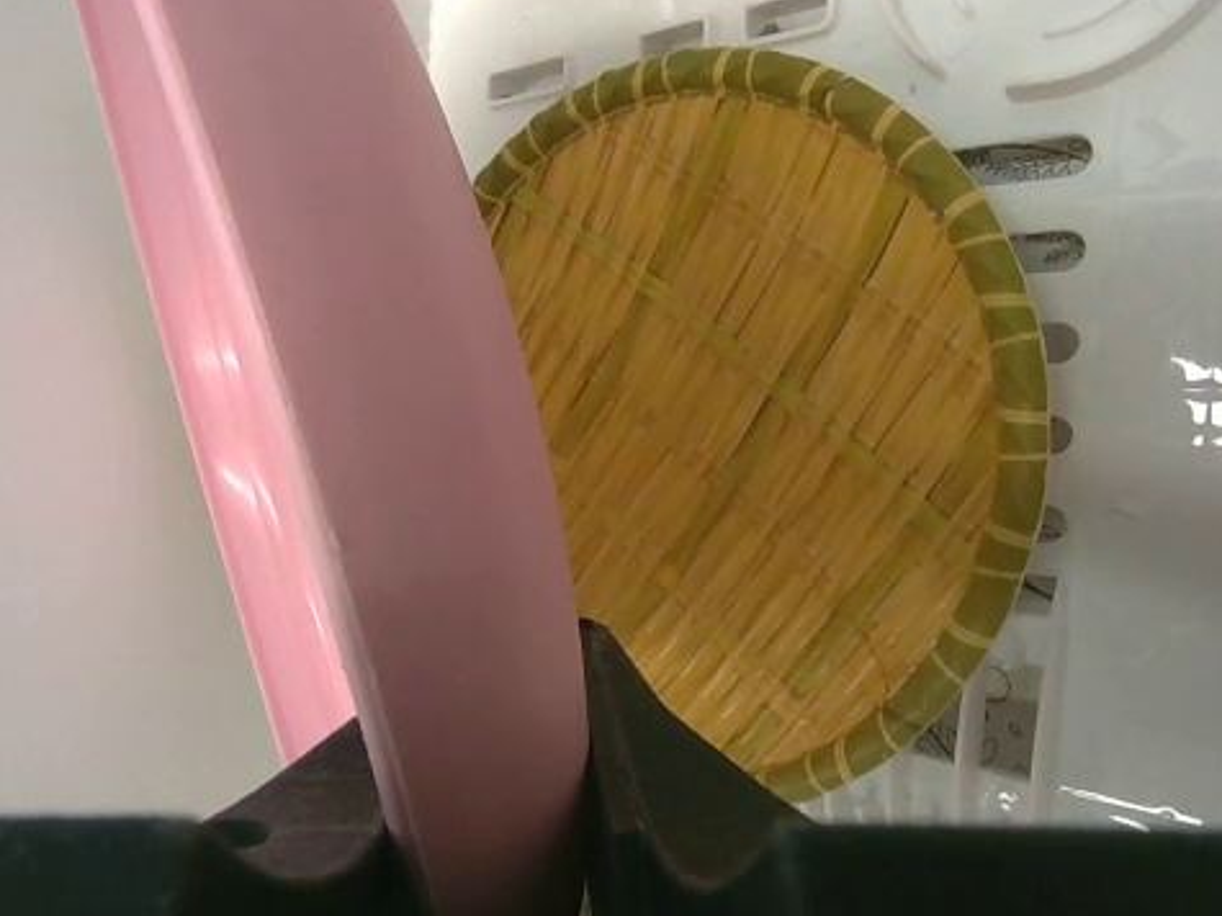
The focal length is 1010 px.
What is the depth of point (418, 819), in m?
0.077
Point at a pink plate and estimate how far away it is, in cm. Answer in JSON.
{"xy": [312, 240], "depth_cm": 6.9}
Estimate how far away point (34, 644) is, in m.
0.244
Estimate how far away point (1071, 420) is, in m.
0.200
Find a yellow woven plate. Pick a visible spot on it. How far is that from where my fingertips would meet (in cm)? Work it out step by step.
Where the fingertips would meet: at (524, 646), depth ~ 14.9 cm
Yellow woven plate: at (780, 335), depth ~ 22.5 cm
Ahead = object depth - fingertip depth = 22.5 - 14.9 = 7.6 cm
Right of the fingertips ~ 5.6 cm
Down from the fingertips ~ -5.9 cm
Total distance = sqrt(ahead**2 + right**2 + down**2) = sqrt(7.6**2 + 5.6**2 + (-5.9)**2) = 11.1 cm
